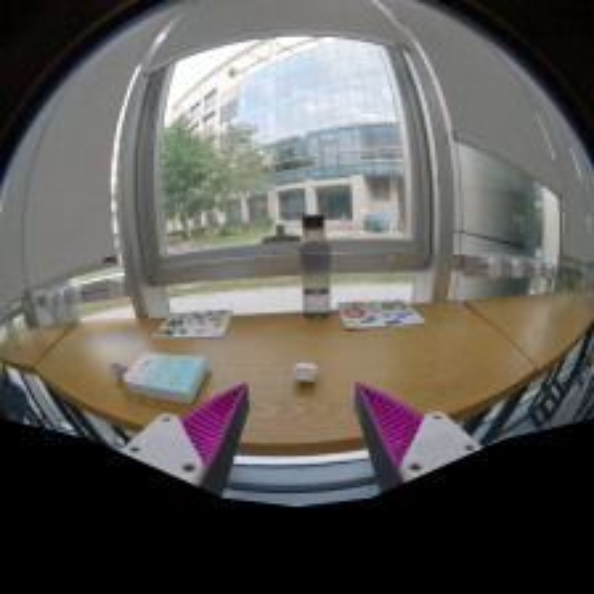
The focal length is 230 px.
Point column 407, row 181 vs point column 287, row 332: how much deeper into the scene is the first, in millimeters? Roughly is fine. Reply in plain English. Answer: By about 83 mm.
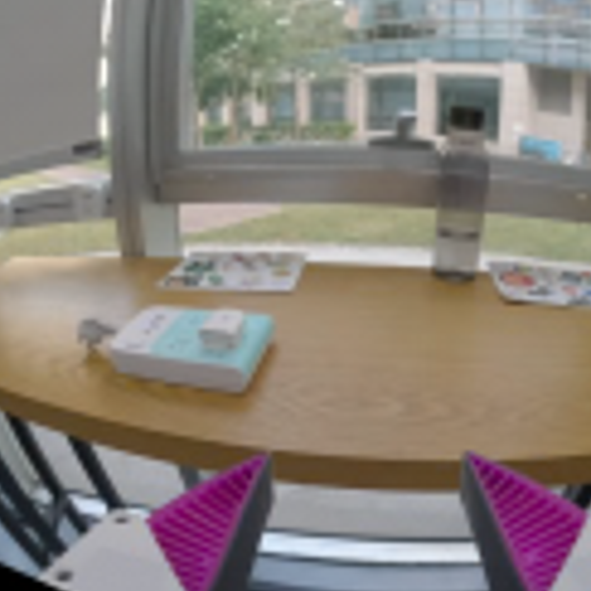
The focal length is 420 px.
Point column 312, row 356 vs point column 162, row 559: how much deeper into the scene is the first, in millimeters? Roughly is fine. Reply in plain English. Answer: By about 346 mm.
